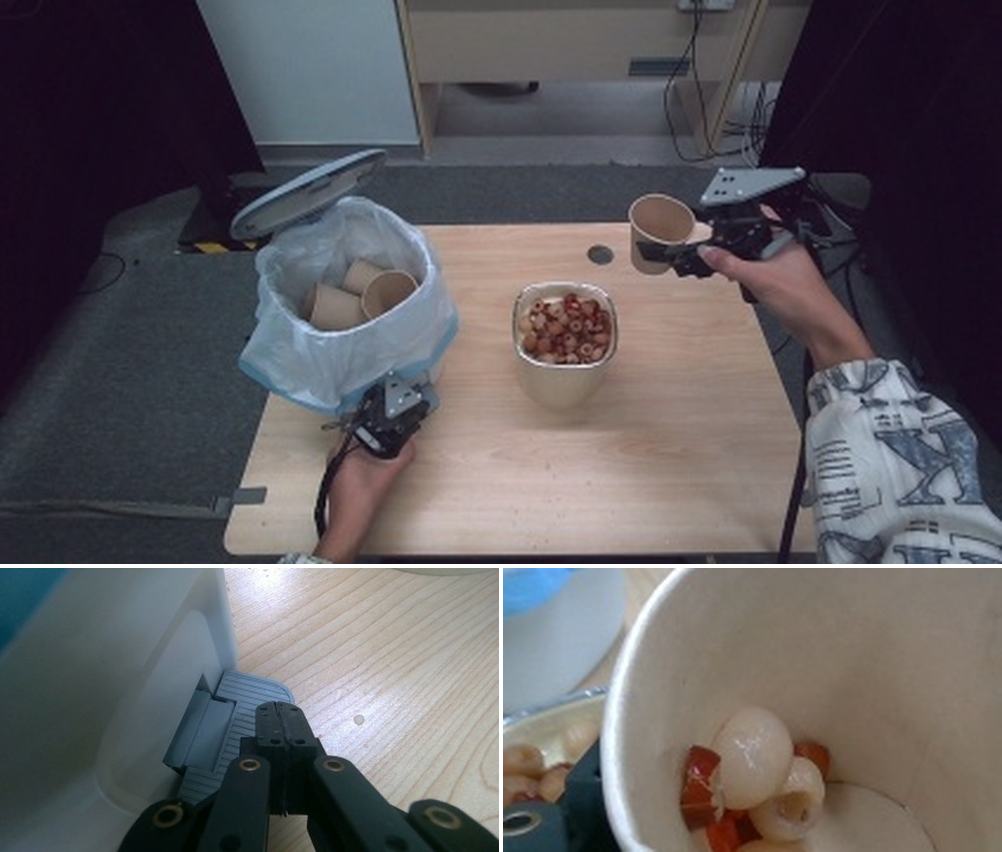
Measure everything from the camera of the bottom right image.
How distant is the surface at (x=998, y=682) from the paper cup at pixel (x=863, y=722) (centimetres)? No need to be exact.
5 cm

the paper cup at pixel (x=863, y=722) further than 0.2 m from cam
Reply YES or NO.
NO

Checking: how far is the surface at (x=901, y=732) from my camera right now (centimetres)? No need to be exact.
13 cm

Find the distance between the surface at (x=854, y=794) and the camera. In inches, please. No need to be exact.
6 in

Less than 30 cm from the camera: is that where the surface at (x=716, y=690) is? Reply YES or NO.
YES

